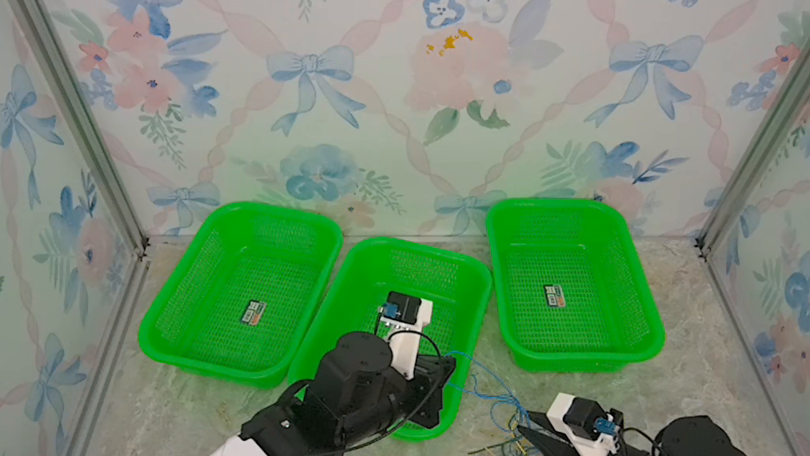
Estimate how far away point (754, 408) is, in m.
1.00
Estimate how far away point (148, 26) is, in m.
0.93
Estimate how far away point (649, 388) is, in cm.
101.4
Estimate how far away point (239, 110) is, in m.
1.04
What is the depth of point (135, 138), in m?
1.08
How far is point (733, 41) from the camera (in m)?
0.94
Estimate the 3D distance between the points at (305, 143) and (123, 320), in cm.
48.1
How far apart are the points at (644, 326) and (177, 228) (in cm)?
92.1
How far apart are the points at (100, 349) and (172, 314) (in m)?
0.20
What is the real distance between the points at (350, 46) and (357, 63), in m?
0.03
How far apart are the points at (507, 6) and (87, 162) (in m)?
0.77
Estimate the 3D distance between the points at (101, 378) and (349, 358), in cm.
68.9
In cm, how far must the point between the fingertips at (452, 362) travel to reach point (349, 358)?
22.2
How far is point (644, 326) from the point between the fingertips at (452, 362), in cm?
42.7
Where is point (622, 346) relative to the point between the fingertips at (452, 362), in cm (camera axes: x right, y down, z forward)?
33.5, 0.3, 31.3
